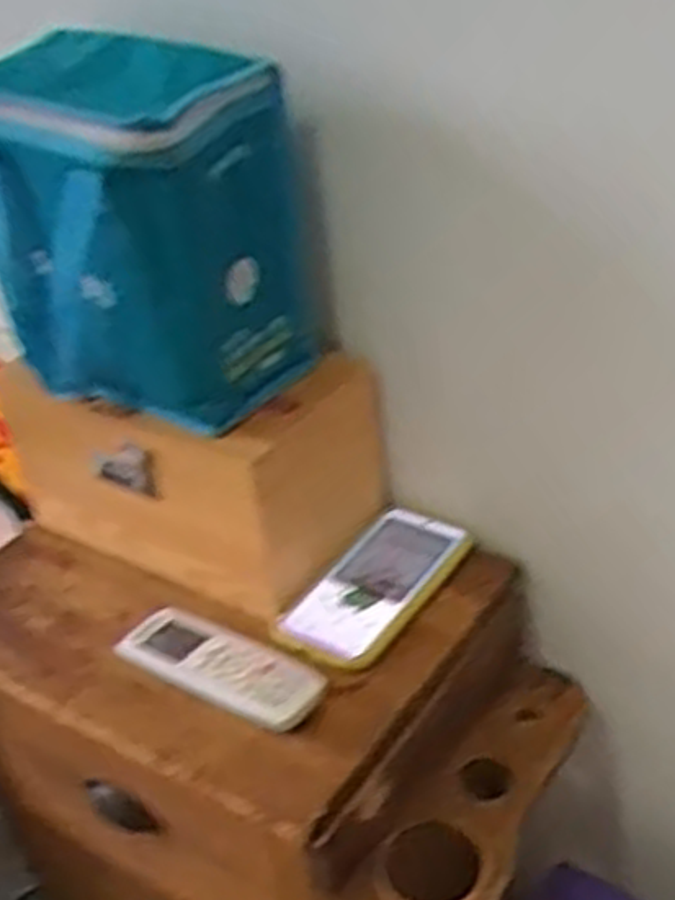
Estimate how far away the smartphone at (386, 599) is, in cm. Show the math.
Edges: (443, 521), (310, 659)
True size across the line of sight ≈ 14.8 cm
Size in pixels = √((443 - 310)² + (659 - 521)²) = 192 px
Focal length ≈ 1130 px
Distance from the camera = focal length · true size / size in pixels = 1130 · 14.8 / 192 = 87.1 cm
